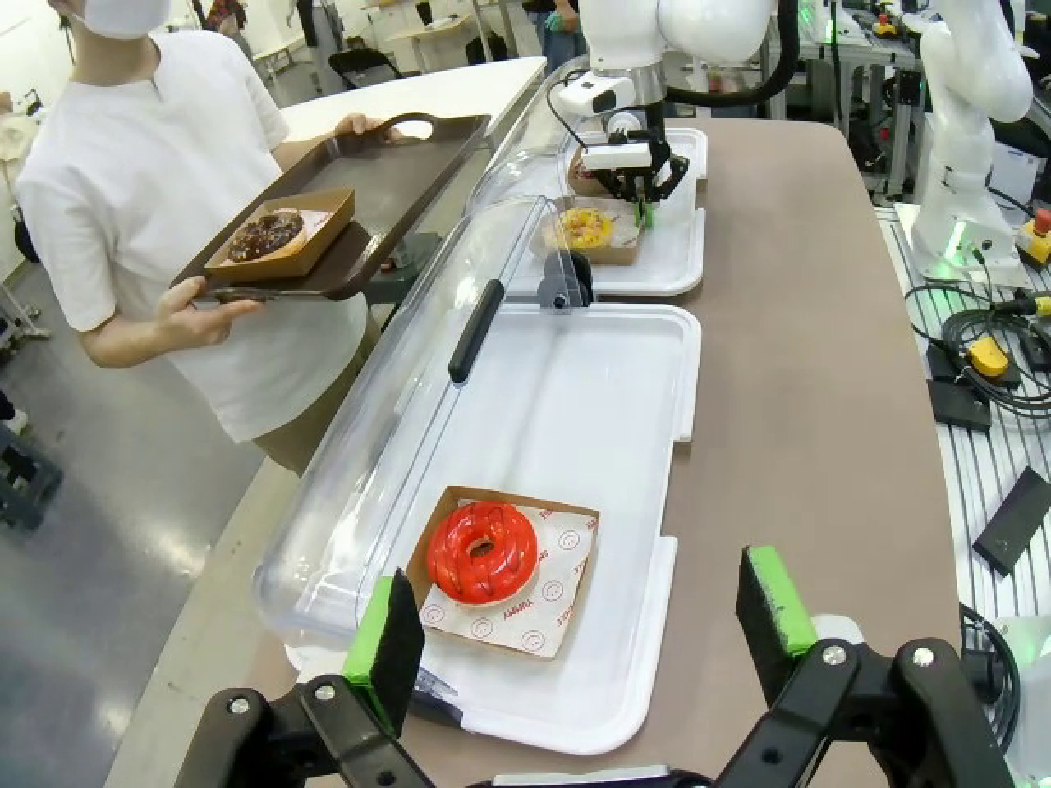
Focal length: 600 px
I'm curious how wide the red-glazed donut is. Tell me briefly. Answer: Looks like 9 cm.
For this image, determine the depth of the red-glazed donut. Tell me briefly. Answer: Approximately 45 cm.
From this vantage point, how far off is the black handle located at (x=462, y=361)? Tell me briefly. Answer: 38 cm or so.
